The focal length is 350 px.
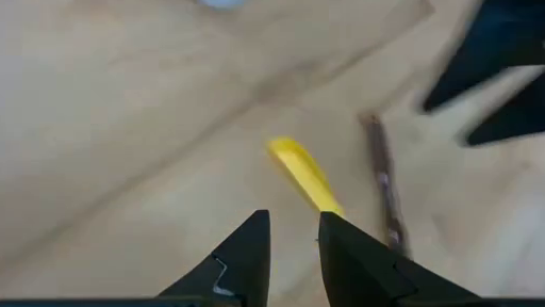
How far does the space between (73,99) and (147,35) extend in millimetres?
54

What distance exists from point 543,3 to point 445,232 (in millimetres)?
181

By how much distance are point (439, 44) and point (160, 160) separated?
0.279 metres

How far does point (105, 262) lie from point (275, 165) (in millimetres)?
107

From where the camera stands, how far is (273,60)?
0.230 meters

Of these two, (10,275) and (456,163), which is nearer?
(10,275)

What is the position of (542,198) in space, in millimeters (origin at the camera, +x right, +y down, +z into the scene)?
(285, 48, 366)

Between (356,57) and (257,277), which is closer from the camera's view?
(257,277)

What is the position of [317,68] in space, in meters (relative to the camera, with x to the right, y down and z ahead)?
(0.032, -0.060, 0.247)

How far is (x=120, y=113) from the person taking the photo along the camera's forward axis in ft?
0.574

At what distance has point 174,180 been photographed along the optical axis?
18.1cm

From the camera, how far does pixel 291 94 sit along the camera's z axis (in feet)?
0.759

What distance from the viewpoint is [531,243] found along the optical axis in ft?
1.119

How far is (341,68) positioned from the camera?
0.258 metres

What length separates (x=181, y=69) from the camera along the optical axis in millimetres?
196

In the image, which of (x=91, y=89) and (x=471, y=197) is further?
(x=471, y=197)

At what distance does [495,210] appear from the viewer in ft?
1.051

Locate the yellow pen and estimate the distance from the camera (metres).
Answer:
(306, 178), 0.222 metres
